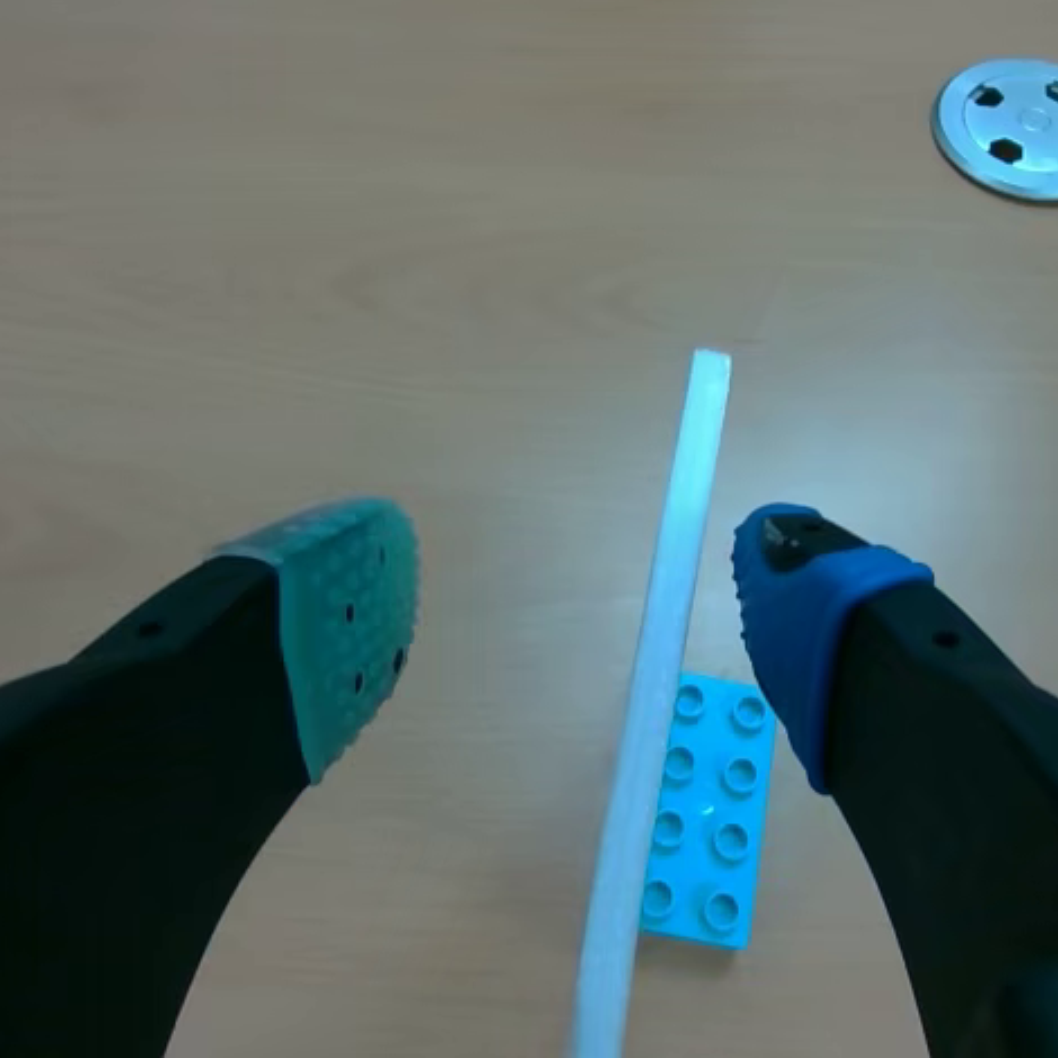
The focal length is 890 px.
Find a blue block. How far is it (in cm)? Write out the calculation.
Pixel: (705, 845)
Endpoints: (693, 939), (728, 682)
Size in the image = √((728 - 693)² + (939 - 682)²) = 259 px
Actual size ≈ 6.3 cm
Distance = focal length · actual size / size in the image = 890 · 6.3 / 259 = 21.6 cm
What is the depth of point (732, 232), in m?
0.334
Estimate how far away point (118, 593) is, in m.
0.268
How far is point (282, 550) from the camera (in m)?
0.113
